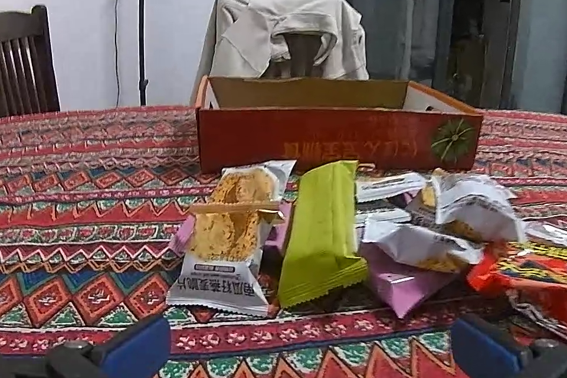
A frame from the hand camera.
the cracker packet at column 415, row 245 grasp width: 2.5 cm
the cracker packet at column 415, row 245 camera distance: 26.0 cm
